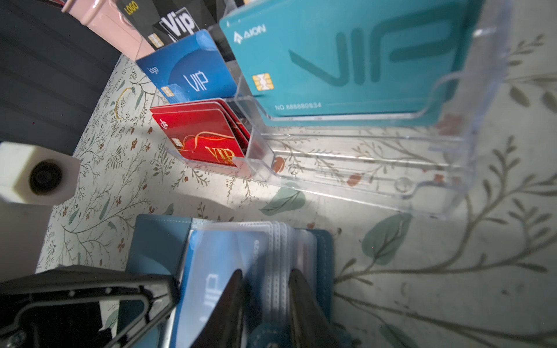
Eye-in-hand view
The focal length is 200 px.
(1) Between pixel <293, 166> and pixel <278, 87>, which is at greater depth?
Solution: Probably pixel <293, 166>.
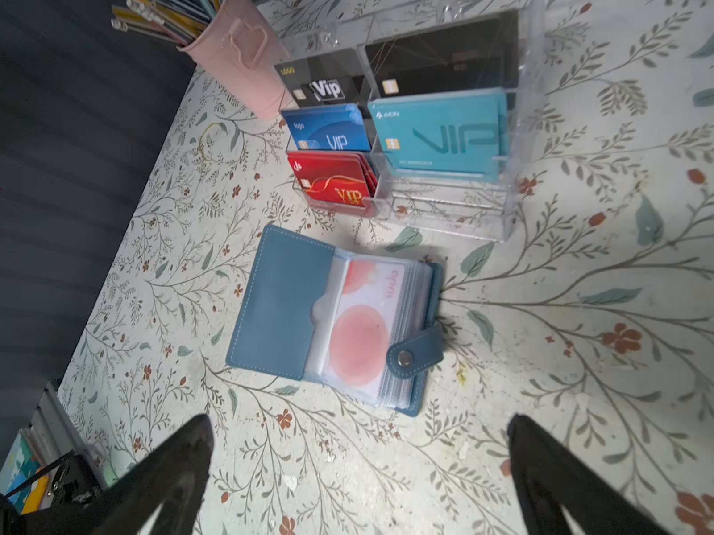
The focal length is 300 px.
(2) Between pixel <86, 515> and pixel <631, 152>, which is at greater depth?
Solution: Probably pixel <631, 152>.
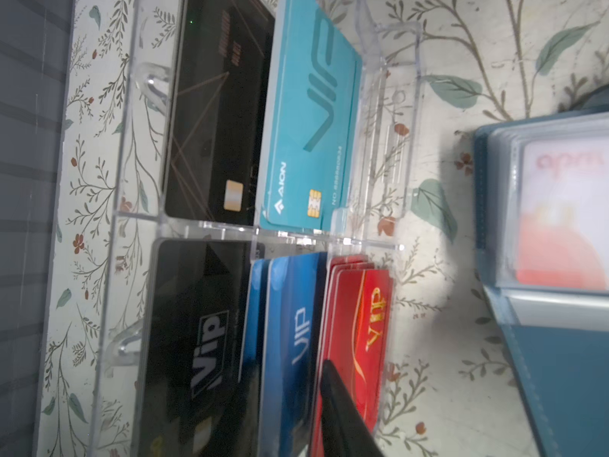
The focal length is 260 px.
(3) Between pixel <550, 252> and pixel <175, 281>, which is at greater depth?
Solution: Probably pixel <550, 252>.
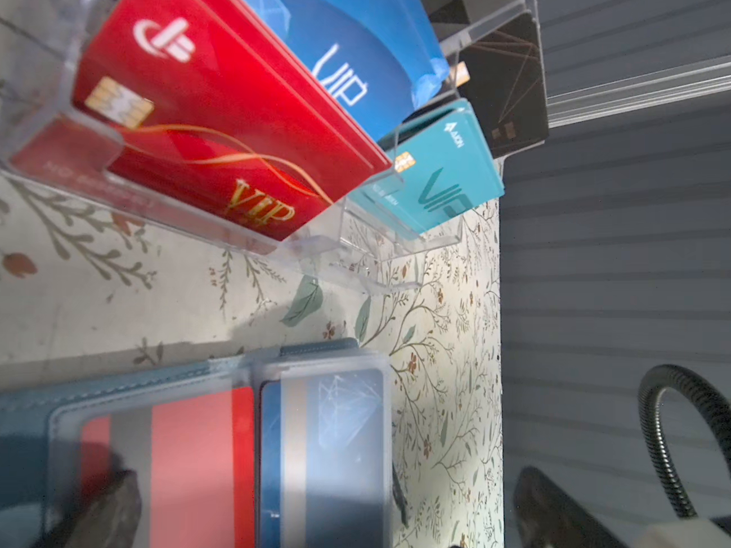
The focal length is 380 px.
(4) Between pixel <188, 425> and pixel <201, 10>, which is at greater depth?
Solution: Probably pixel <188, 425>.
